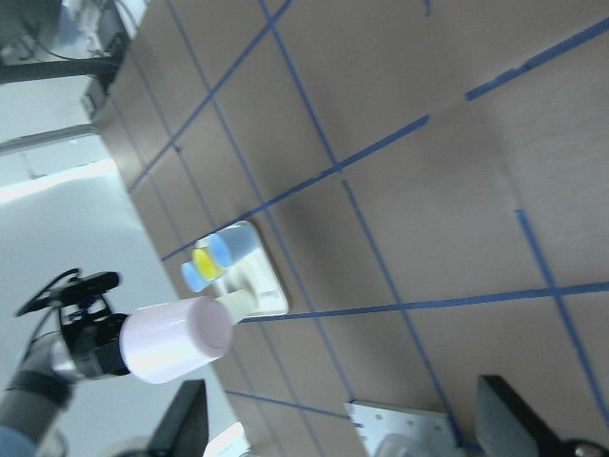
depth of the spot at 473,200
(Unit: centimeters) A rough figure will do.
It's roughly 53 cm from the lens.
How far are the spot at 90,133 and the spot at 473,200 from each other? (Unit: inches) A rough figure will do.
Approximately 51 in.
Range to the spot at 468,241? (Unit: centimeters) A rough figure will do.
Estimated at 56 cm.
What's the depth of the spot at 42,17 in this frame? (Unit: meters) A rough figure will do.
Roughly 1.06 m from the viewpoint.
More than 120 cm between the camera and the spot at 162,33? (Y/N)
N
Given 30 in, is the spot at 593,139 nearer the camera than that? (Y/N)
Y
